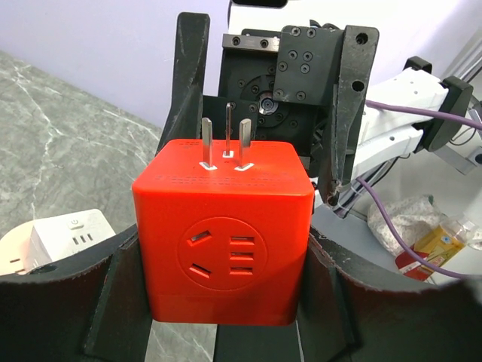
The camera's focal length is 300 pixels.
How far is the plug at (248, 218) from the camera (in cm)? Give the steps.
Real size ≈ 5.6 cm
Edges: (136, 214), (310, 221)
Size in the image = √((310 − 136)² + (221 − 214)²) = 174 px
Distance = focal length × real size ÷ size in the image = 300 × 5.6 ÷ 174 = 9.7 cm
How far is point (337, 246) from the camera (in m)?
0.104
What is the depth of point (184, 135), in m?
0.162
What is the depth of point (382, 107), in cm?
35.2
